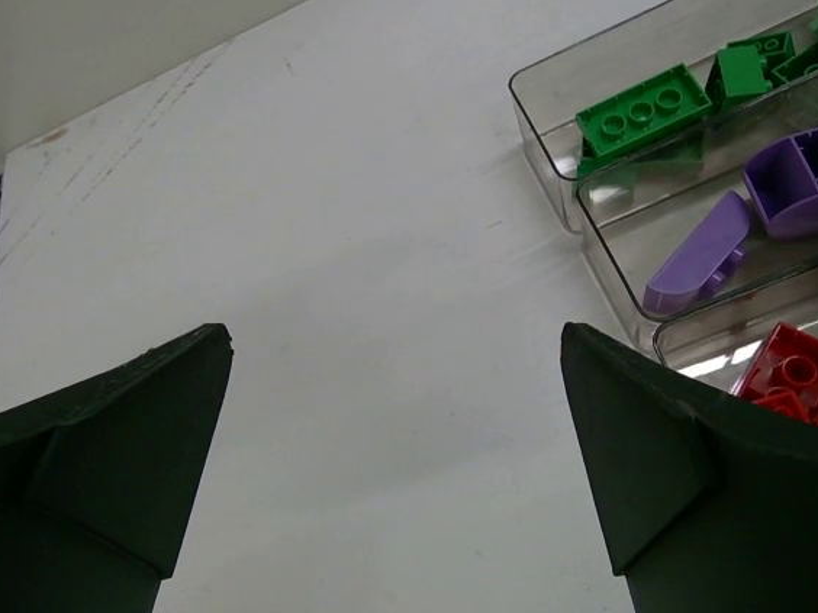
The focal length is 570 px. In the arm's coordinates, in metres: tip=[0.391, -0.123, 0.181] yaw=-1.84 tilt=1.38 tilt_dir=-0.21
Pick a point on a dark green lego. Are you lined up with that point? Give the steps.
Dark green lego: at (736, 83)
Where the gripper would land, going straight down: (503, 448)
Gap right in the picture ≈ 0.144 m
Gap up in the picture ≈ 0.168 m
Picture right, in the arm's axes = (cos(yaw), sin(yaw)) = (cos(-1.84), sin(-1.84)) = (-0.266, -0.964)
Picture up, in the arm's axes = (-sin(yaw), cos(yaw)) = (0.964, -0.266)
Move = gap right × picture right + gap up × picture up = 0.144 × (-0.266, -0.964) + 0.168 × (0.964, -0.266) = (0.124, -0.184) m
New position = tip + move = (0.391, -0.123) + (0.124, -0.184) = (0.515, -0.307) m
Distance to move = √(0.124² + (-0.184)²) = 0.222 m
Lined up (within 0.02 m)? 0.222 ≥ 0.02, so no
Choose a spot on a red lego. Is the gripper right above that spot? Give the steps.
Red lego: at (794, 363)
Where the gripper would land, going straight down: (503, 448)
Gap right in the picture ≈ 0.136 m
Gap up in the picture ≈ 0.024 m
Picture right, in the arm's axes = (cos(yaw), sin(yaw)) = (cos(-1.84), sin(-1.84)) = (-0.266, -0.964)
Picture up, in the arm's axes = (-sin(yaw), cos(yaw)) = (0.964, -0.266)
Move = gap right × picture right + gap up × picture up = 0.136 × (-0.266, -0.964) + 0.024 × (0.964, -0.266) = (-0.013, -0.137) m
New position = tip + move = (0.391, -0.123) + (-0.013, -0.137) = (0.378, -0.260) m
Distance to move = √((-0.013)² + (-0.137)²) = 0.138 m
Lined up (within 0.02 m)? 0.138 ≥ 0.02, so no
